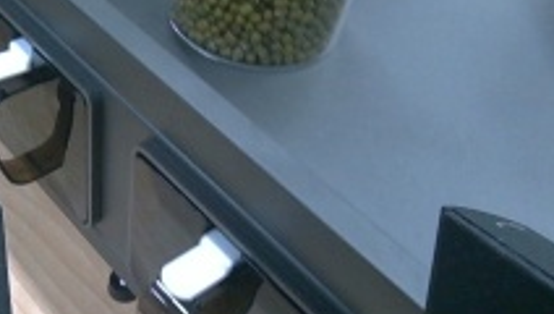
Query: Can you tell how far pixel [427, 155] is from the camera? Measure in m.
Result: ~0.184 m
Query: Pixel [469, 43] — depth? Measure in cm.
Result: ~22.4 cm
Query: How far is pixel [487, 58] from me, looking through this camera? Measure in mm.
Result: ~221 mm
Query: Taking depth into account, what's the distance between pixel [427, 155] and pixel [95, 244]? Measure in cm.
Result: ~14.0 cm
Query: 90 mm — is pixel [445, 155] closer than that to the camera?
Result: no
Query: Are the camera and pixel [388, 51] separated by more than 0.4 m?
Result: no
